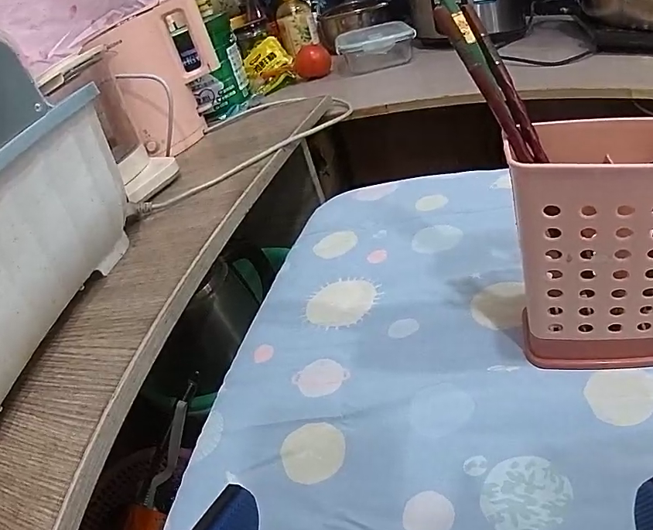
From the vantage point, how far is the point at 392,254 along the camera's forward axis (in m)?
0.434

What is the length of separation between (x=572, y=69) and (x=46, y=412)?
0.808 metres

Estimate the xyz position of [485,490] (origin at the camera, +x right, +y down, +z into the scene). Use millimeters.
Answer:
(84, 124, 230)

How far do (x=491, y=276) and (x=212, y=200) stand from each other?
30.7cm

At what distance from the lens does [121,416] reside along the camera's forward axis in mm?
307

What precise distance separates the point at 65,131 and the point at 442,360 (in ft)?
1.251

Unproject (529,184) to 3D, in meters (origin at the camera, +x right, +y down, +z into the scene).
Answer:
(0.095, -0.041, 0.213)

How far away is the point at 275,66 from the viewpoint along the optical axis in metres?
0.973

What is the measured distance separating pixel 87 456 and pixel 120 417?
4.1 cm

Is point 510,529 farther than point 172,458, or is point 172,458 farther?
point 172,458

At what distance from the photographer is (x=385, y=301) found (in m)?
0.385

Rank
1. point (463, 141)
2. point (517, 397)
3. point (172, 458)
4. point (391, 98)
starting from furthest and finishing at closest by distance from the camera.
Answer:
point (463, 141) > point (391, 98) > point (172, 458) > point (517, 397)

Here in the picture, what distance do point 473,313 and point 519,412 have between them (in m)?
0.096

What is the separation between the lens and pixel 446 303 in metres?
0.359

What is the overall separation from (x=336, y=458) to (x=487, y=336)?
0.136 metres

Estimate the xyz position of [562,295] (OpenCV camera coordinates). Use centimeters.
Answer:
(13.3, 1.5, 24.7)

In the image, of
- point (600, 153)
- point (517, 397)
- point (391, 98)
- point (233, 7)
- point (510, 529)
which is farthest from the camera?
point (233, 7)

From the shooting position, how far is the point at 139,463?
1.910 feet

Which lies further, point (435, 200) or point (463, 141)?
point (463, 141)

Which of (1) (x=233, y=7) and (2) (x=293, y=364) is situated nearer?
(2) (x=293, y=364)

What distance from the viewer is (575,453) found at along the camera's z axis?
8.87 inches

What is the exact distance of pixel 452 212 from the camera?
461 mm

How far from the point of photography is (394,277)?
40.6cm
